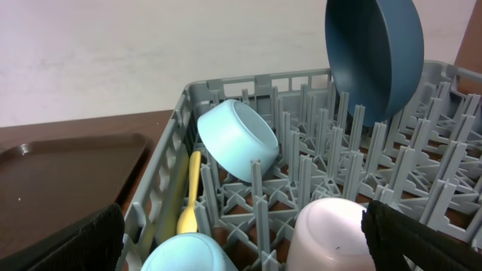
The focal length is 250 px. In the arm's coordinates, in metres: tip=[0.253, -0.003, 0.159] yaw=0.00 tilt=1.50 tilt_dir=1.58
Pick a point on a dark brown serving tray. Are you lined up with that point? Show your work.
Dark brown serving tray: at (65, 176)
Going straight down, the gripper lands: below the image
Error right in the image ≈ -0.318 m
Error up in the image ≈ 0.260 m
Image right, in the arm's axes = (cos(yaw), sin(yaw)) = (cos(0.00), sin(0.00)) = (1.000, 0.000)
Image up, in the arm's axes = (-sin(yaw), cos(yaw)) = (0.000, 1.000)
Move = error right × image right + error up × image up = -0.318 × (1.000, 0.000) + 0.260 × (0.000, 1.000) = (-0.318, 0.260) m
New position = tip + move = (0.253, -0.003) + (-0.318, 0.260) = (-0.065, 0.257) m
Distance to move = √((-0.318)² + 0.260²) = 0.411 m
Lined up (within 0.02 m)? 0.411 ≥ 0.02, so no
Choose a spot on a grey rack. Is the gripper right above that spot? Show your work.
Grey rack: at (410, 156)
Going straight down, the gripper lands: below the image
Error right in the image ≈ 0.169 m
Error up in the image ≈ 0.145 m
Image right, in the arm's axes = (cos(yaw), sin(yaw)) = (cos(0.00), sin(0.00)) = (1.000, 0.000)
Image up, in the arm's axes = (-sin(yaw), cos(yaw)) = (0.000, 1.000)
Move = error right × image right + error up × image up = 0.169 × (1.000, 0.000) + 0.145 × (0.000, 1.000) = (0.169, 0.145) m
New position = tip + move = (0.253, -0.003) + (0.169, 0.145) = (0.422, 0.142) m
Distance to move = √(0.169² + 0.145²) = 0.223 m
Lined up (within 0.02 m)? 0.223 ≥ 0.02, so no
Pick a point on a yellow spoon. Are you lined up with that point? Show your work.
Yellow spoon: at (186, 222)
Going straight down, the gripper lands: below the image
Error right in the image ≈ -0.078 m
Error up in the image ≈ 0.130 m
Image right, in the arm's axes = (cos(yaw), sin(yaw)) = (cos(0.00), sin(0.00)) = (1.000, 0.000)
Image up, in the arm's axes = (-sin(yaw), cos(yaw)) = (0.000, 1.000)
Move = error right × image right + error up × image up = -0.078 × (1.000, 0.000) + 0.130 × (0.000, 1.000) = (-0.078, 0.130) m
New position = tip + move = (0.253, -0.003) + (-0.078, 0.130) = (0.175, 0.127) m
Distance to move = √((-0.078)² + 0.130²) = 0.152 m
Lined up (within 0.02 m)? 0.152 ≥ 0.02, so no
